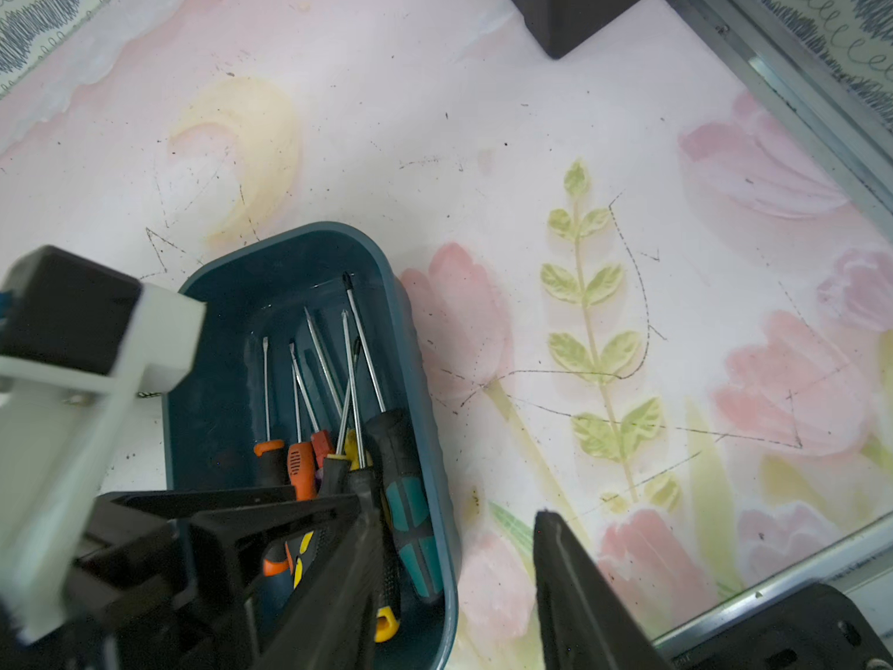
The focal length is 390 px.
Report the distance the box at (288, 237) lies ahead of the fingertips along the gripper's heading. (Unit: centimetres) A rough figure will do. 18
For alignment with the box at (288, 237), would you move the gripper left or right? left
